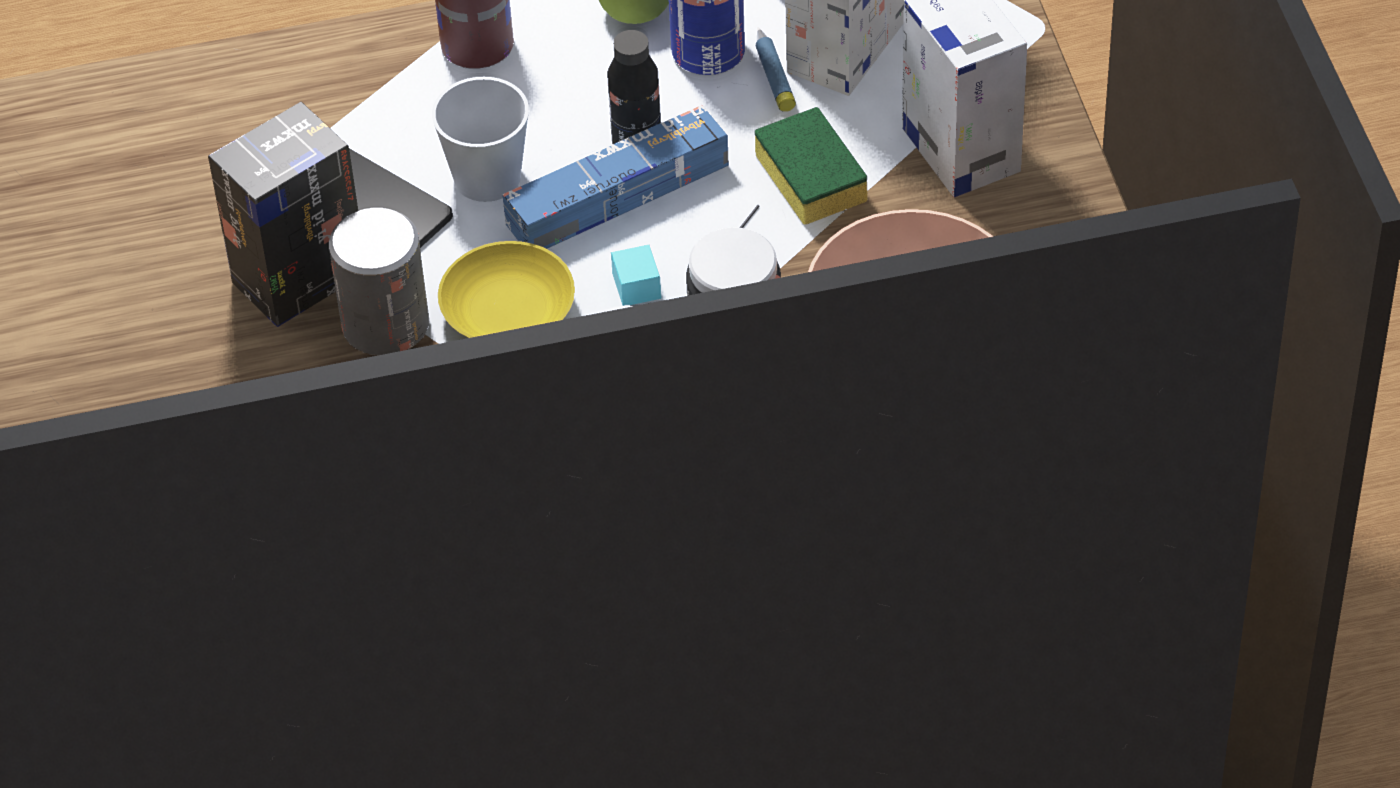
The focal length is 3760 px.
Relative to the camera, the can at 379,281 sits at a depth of 3.07 m.
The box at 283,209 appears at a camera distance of 3.08 m.
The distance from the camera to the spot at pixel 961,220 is 3.15 m.
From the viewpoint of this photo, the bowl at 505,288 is 3.19 m away.
